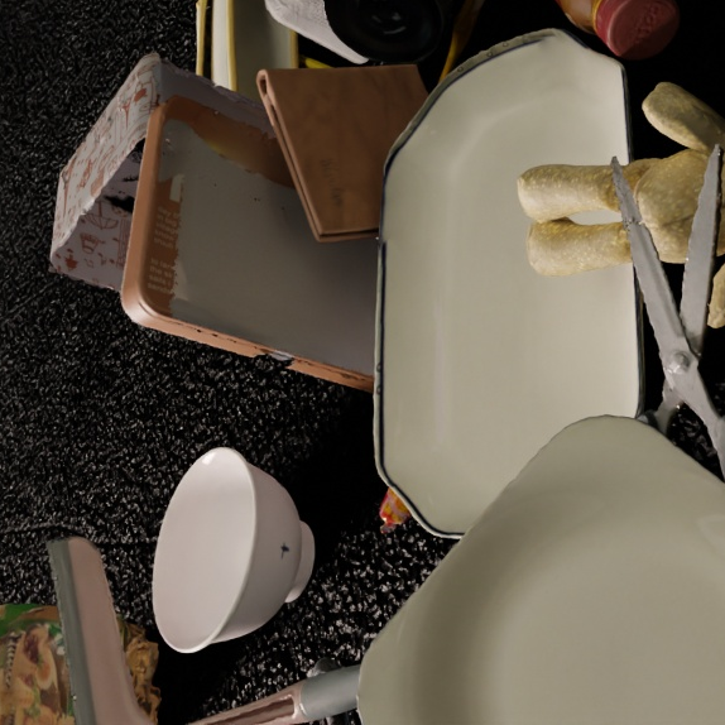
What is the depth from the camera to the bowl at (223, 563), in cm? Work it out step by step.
Edges: (227, 448), (227, 641)
Actual span across the view ≈ 11.6 cm
Apparent span = 641 - 448 = 193 px
Focal length ≈ 1160 px
Depth = focal length * actual span / apparent span = 1160 * 11.6 / 193 = 69.7 cm
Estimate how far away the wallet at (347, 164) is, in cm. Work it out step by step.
Edges: (339, 67), (339, 241)
Actual span across the view ≈ 10.1 cm
Apparent span = 241 - 67 = 174 px
Depth = focal length * actual span / apparent span = 1160 * 10.1 / 174 = 67.3 cm
